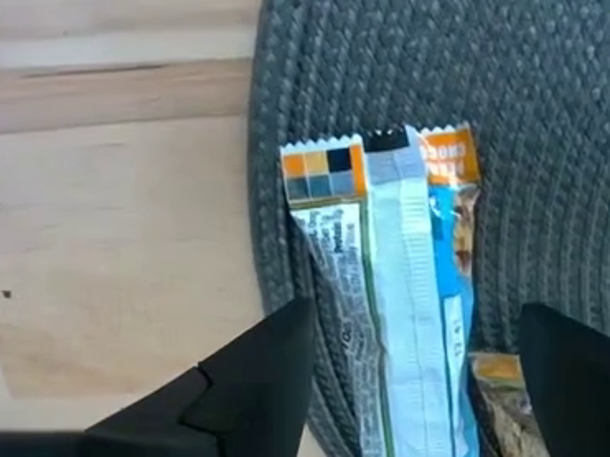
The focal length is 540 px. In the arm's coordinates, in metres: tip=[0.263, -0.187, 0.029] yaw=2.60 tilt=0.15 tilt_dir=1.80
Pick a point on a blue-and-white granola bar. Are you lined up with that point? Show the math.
Blue-and-white granola bar: at (414, 330)
Going straight down, the gripper lands at: (419, 302)
Gap right in the picture ≈ -0.002 m
Gap up in the picture ≈ -0.007 m
Picture right, in the arm's axes = (cos(yaw), sin(yaw)) = (cos(2.60), sin(2.60)) = (-0.857, 0.516)
Picture up, in the arm's axes = (-sin(yaw), cos(yaw)) = (-0.516, -0.857)
Move = gap right · picture right + gap up · picture up = -0.002 · (-0.857, 0.516) + (-0.007) · (-0.516, -0.857) = (0.005, 0.005) m
Goal = tip + move = (0.263, -0.187) + (0.005, 0.005) = (0.268, -0.182) m
Length of the move = √(0.005² + 0.005²) = 0.007 m
Lined up (within 0.02 m)? 0.007 < 0.02, so yes
